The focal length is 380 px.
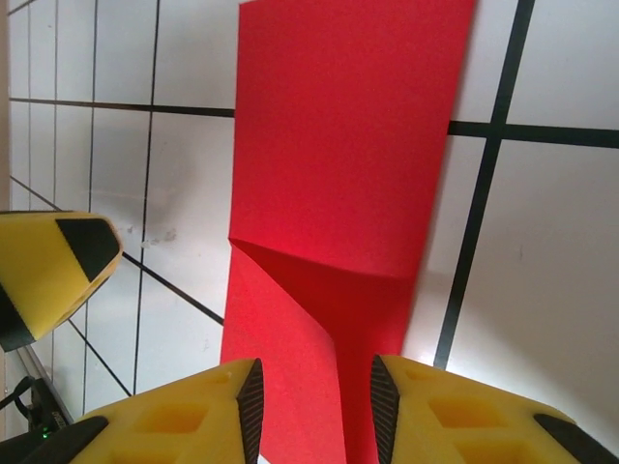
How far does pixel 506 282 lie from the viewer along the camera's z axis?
101 millimetres

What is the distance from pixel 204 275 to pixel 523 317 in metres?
0.149

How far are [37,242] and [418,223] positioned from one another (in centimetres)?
14.9

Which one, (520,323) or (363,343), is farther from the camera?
(363,343)

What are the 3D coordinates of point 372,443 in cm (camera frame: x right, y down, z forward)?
(2.2, 7.1, 13.0)

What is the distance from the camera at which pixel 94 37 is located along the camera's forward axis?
285 millimetres

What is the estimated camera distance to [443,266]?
0.112 m

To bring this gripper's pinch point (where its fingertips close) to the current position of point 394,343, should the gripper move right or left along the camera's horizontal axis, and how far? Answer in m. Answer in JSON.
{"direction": "right", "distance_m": 0.025}

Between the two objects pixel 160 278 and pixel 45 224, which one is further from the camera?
pixel 160 278

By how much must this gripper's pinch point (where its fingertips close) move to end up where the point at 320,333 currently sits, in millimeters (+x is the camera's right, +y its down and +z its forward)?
(2, 2, 52)

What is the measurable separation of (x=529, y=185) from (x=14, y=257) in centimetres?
18.7

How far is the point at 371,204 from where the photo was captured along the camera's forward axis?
127mm

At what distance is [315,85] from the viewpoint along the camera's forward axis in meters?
0.141

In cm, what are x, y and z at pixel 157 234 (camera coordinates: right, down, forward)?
(-9.3, -0.1, 23.3)

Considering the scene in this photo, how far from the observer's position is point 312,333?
5.83 inches

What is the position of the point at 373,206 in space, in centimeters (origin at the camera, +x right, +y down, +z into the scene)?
(2.1, -1.0, 12.7)

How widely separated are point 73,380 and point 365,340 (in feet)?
1.183

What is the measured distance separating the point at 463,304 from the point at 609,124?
0.056 metres

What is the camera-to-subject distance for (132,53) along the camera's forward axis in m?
0.243

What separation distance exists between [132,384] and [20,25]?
0.430 metres

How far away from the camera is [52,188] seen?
379 mm

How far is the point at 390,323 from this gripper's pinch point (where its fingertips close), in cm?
4.0

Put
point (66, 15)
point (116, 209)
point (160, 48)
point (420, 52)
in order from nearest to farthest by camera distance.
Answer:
point (420, 52) → point (160, 48) → point (116, 209) → point (66, 15)

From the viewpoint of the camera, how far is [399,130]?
4.69 inches

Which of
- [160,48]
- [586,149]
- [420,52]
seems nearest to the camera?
[586,149]

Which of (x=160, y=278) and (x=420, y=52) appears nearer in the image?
(x=420, y=52)

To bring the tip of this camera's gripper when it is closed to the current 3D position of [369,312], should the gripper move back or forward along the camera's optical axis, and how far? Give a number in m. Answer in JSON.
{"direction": "forward", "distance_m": 0.036}
